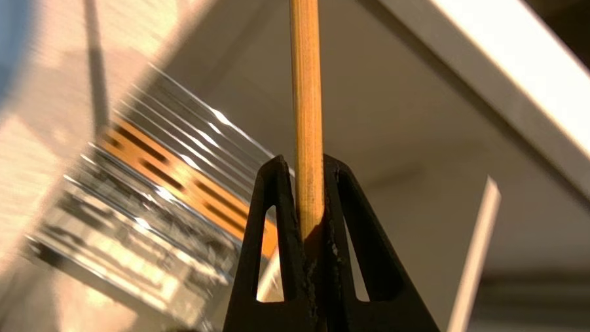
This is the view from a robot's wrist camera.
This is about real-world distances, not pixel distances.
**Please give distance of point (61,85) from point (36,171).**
About 5.3 cm, straight-line.

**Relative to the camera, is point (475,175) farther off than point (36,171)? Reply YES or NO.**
YES

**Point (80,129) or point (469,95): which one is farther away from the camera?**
Point (469,95) sits farther back.

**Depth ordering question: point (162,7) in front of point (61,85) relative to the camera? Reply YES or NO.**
NO

